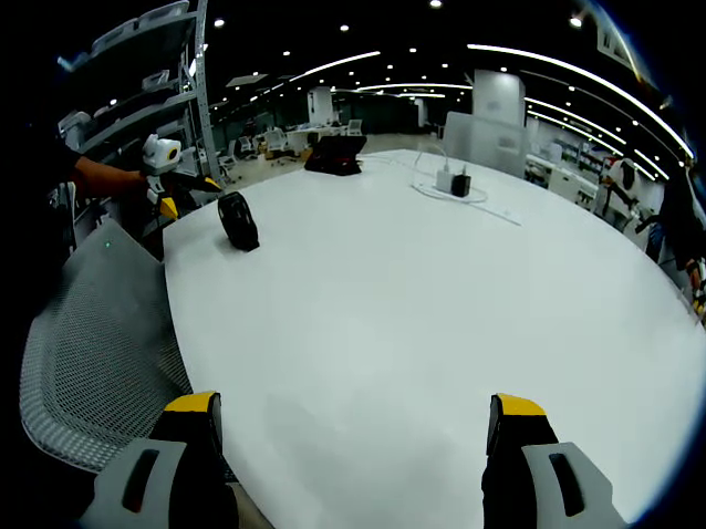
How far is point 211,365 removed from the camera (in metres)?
0.186

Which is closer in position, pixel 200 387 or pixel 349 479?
pixel 349 479

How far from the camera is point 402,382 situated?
172 millimetres

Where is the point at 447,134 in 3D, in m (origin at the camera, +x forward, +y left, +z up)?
(1.087, -0.520, 0.734)

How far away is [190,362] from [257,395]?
0.092 m

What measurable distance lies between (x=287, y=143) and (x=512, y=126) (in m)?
4.069

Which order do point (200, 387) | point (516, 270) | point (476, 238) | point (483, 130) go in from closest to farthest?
point (200, 387) < point (516, 270) < point (476, 238) < point (483, 130)

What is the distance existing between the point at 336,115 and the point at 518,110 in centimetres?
413.4

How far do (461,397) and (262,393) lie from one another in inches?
6.57

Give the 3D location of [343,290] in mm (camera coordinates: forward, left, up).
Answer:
(264, 11, -29)

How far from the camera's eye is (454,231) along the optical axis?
0.359 metres

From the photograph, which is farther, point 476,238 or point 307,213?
point 307,213

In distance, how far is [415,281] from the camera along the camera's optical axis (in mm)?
270

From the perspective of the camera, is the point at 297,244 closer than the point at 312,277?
No

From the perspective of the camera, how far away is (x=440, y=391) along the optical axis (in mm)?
161

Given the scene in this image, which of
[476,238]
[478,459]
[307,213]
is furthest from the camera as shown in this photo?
[307,213]

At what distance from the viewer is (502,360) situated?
0.572 feet

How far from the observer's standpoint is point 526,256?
0.301m

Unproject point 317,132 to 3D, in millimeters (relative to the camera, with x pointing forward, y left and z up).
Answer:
(3693, 641, 2378)

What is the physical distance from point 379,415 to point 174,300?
0.307 m

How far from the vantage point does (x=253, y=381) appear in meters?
0.176

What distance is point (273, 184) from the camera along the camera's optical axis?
64.2cm

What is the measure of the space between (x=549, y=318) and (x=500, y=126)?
3.726ft
